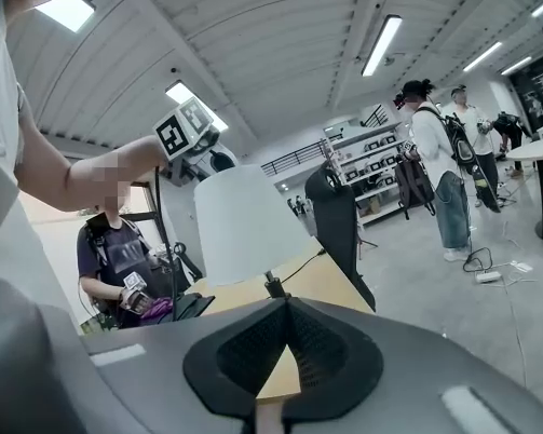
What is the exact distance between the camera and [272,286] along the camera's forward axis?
31.8cm

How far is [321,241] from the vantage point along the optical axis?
90.1cm

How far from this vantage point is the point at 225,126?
2.32 meters

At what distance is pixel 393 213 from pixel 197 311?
3.89 metres

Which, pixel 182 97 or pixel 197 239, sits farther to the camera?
pixel 197 239

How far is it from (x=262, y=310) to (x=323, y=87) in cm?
373.6

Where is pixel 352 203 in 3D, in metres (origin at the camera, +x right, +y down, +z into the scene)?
(0.295, -0.051, 0.551)

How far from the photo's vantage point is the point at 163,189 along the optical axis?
306.4cm

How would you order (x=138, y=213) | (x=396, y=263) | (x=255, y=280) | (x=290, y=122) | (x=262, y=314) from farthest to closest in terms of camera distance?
(x=290, y=122) → (x=138, y=213) → (x=396, y=263) → (x=255, y=280) → (x=262, y=314)

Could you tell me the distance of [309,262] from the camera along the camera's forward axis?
685 mm

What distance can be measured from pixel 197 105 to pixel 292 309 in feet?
1.10

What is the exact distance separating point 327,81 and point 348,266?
132.79 inches

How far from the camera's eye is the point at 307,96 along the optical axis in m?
2.78

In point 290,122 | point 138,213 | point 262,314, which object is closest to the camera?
point 262,314

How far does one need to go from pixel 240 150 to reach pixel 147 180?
2.18 meters

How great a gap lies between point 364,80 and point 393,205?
9.085 feet

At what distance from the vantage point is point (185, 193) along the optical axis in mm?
3545

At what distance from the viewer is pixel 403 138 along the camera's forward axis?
2.77m

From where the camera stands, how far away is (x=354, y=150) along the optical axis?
3.06m

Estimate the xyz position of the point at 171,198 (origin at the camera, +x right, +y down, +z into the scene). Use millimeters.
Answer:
(-2092, -394, 3145)

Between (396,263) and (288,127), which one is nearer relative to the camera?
(396,263)

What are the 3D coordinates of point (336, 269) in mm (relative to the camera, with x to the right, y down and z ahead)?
(221, 181, 517)

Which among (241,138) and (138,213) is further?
(241,138)
